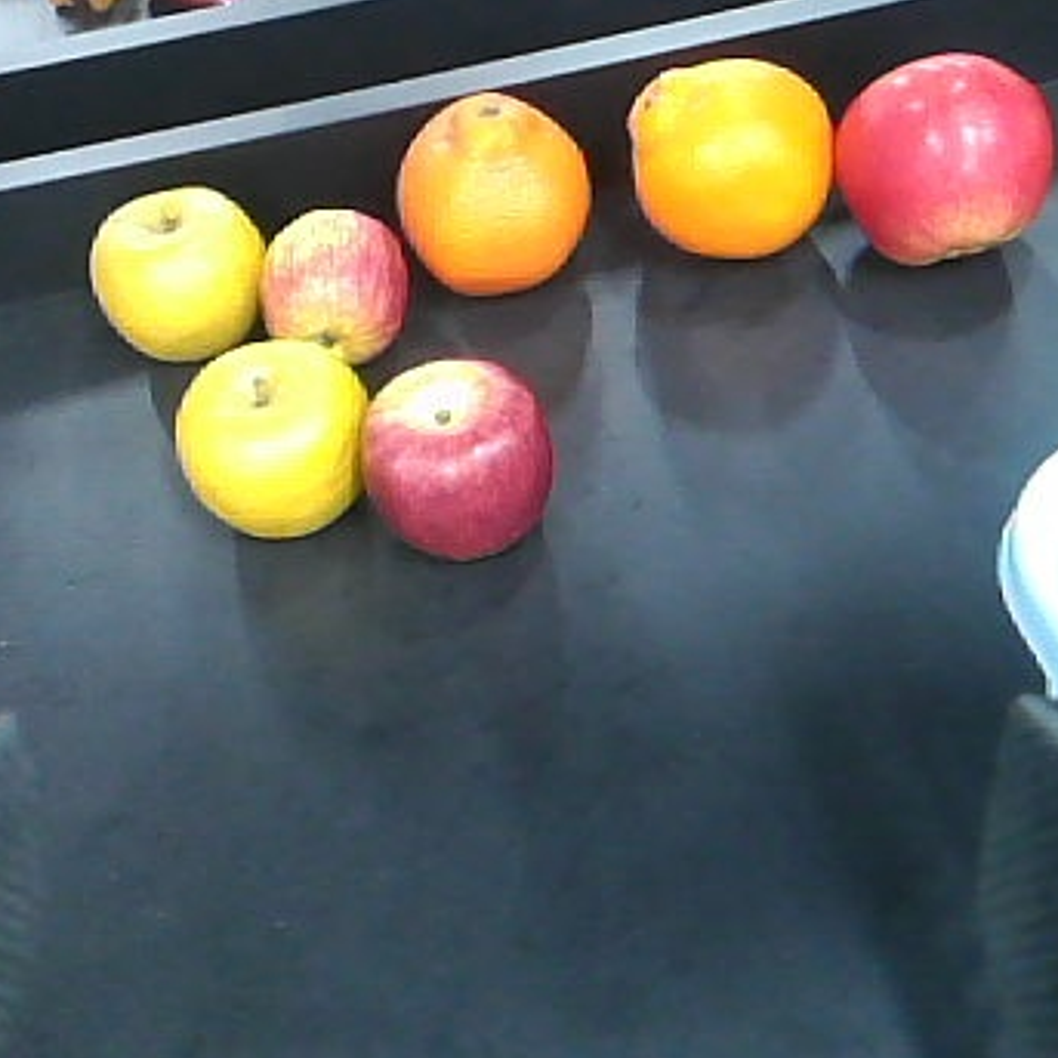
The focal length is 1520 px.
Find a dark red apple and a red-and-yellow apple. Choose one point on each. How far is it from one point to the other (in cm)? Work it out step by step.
Dark red apple: at (945, 152), depth ~ 65.3 cm
Red-and-yellow apple: at (337, 266), depth ~ 67.8 cm
Difference in the image plane ~ 26.7 cm
Depth difference = 67.8 - 65.3 = 2.5 cm
Total distance = sqrt(difference in the image plane**2 + depth difference**2) = sqrt(26.7**2 + 2.5**2) = 26.8 cm
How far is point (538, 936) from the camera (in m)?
0.510
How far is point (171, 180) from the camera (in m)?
0.748
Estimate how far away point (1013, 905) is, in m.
0.122
